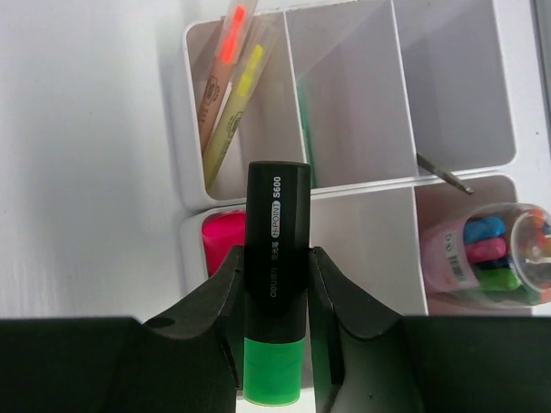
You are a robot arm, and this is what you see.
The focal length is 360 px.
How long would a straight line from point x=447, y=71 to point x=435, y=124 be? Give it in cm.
3.1

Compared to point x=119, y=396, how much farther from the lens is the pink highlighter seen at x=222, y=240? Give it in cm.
13.8

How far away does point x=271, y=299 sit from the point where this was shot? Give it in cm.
12.7

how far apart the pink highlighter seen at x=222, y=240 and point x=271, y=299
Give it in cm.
5.5

